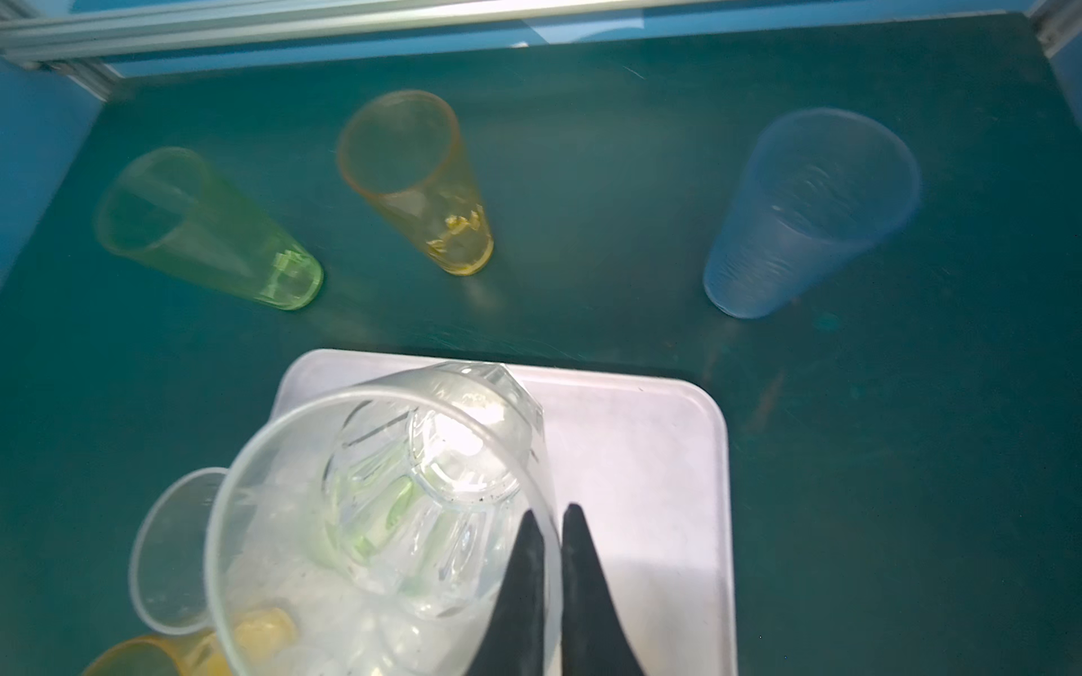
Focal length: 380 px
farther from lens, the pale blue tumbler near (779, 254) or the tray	the tray
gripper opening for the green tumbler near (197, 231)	0.07 m
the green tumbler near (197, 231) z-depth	0.27 m
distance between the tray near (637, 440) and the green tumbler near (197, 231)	0.35 m
